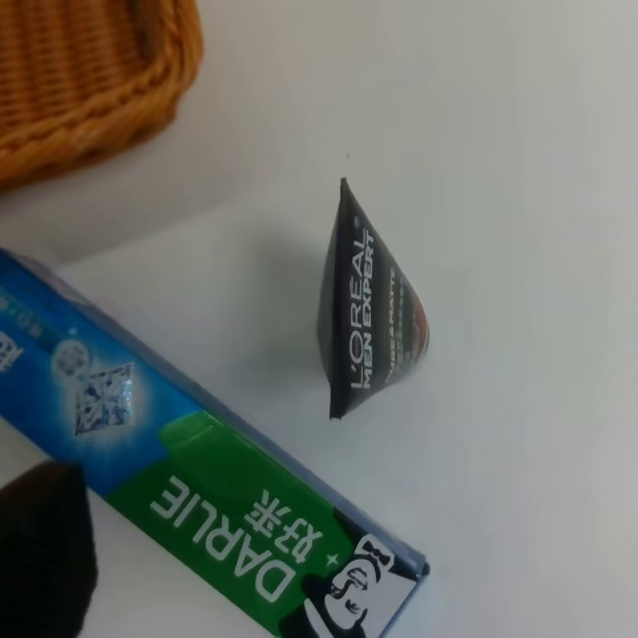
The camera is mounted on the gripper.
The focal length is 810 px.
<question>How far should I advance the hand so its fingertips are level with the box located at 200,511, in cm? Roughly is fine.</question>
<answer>18 cm.</answer>
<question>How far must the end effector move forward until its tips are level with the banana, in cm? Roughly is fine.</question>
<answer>Not in view.</answer>
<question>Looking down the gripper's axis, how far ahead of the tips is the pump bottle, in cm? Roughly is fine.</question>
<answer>Not found.</answer>
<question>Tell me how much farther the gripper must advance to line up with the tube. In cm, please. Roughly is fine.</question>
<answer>16 cm.</answer>
